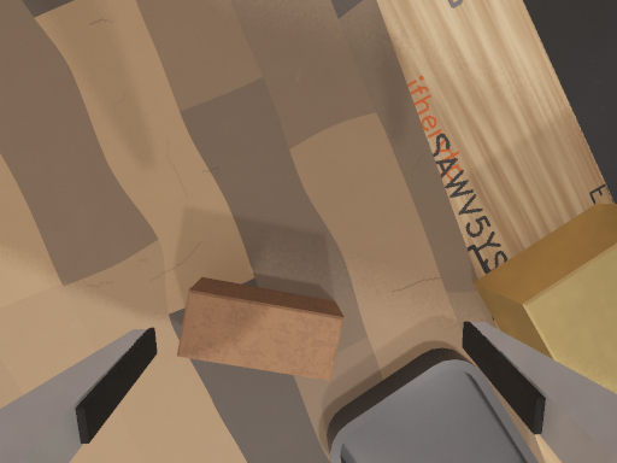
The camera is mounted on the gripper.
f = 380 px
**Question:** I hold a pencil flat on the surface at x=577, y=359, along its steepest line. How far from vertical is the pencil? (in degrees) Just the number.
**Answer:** 90

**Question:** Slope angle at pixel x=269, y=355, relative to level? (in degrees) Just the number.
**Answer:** 0

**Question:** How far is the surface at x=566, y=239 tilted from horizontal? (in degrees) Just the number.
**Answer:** 90

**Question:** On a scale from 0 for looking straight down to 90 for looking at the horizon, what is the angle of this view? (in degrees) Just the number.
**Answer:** 6

